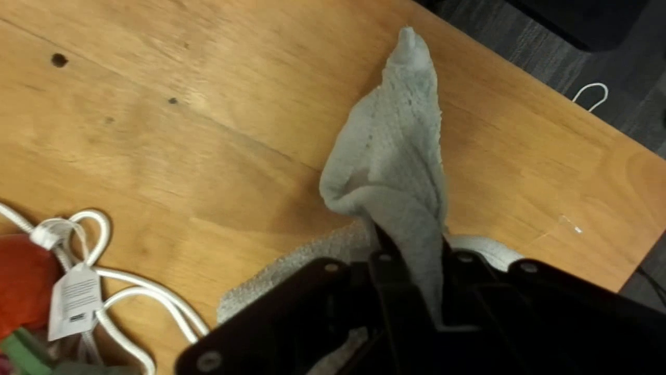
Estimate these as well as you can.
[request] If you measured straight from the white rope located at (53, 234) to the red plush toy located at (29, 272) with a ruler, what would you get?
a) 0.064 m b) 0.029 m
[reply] b
